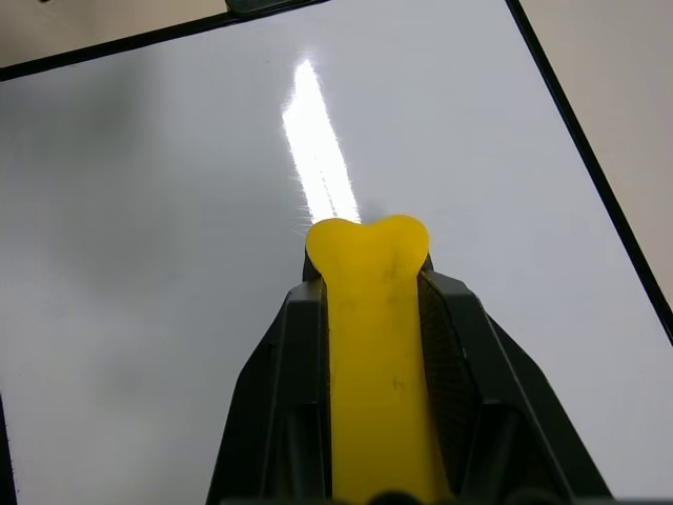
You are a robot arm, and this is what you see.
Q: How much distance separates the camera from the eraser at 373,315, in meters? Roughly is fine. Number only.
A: 0.09
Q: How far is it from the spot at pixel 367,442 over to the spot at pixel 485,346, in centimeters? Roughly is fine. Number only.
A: 3
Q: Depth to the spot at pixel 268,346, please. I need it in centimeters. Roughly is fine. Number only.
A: 7
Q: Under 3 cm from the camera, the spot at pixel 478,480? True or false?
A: false
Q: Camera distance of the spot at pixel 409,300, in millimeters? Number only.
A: 94
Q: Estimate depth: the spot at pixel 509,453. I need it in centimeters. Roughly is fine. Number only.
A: 6
